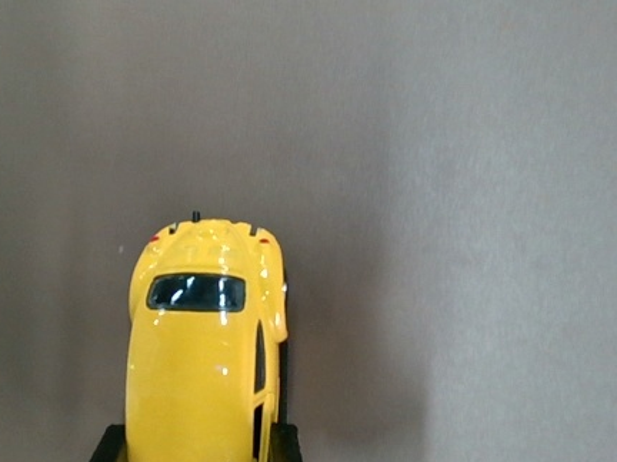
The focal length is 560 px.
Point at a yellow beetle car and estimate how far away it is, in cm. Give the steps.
Pixel: (206, 375)
Endpoints: (126, 393), (280, 398)
Apparent size = sqrt((280 - 126)^2 + (398 - 393)^2) = 154 px
Physical size ≈ 4.2 cm
Depth = focal length * physical size / apparent size = 560 * 4.2 / 154 = 15.3 cm
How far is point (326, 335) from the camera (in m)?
0.166
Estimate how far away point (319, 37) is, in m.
0.166
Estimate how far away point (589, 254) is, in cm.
15.1
